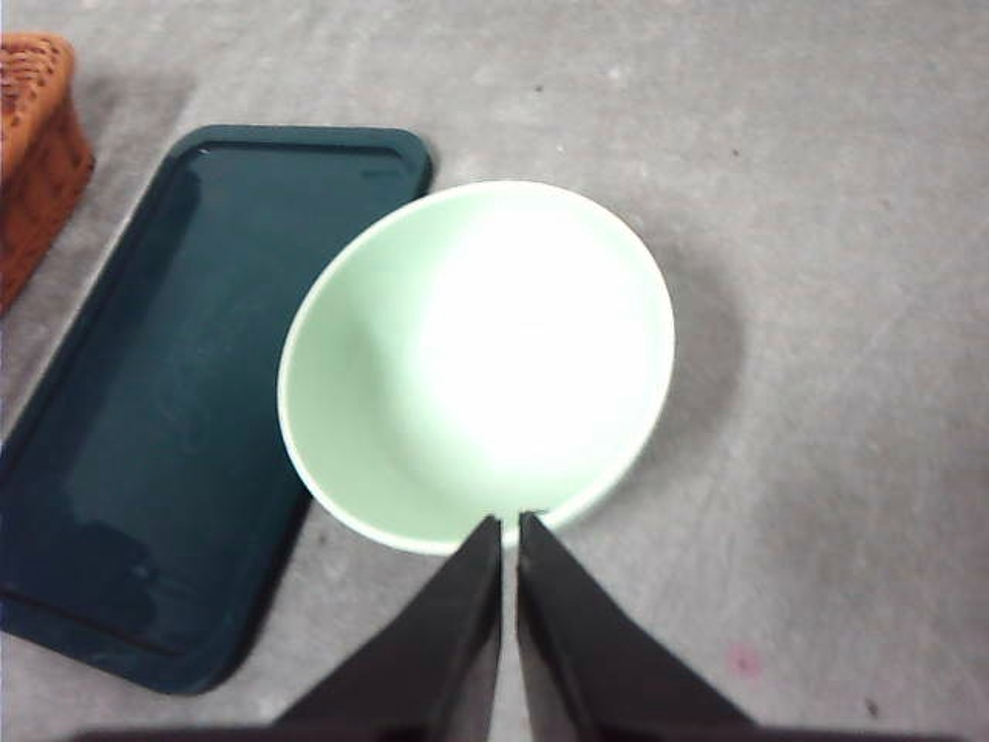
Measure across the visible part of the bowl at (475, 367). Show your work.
True span ≈ 13.4 cm
Opposite edges: (286, 444), (666, 291)
Span in the image = √((666 − 286)² + (444 − 291)²) = 410 px
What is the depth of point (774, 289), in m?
0.275
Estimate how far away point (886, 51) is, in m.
0.312
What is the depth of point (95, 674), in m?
0.275
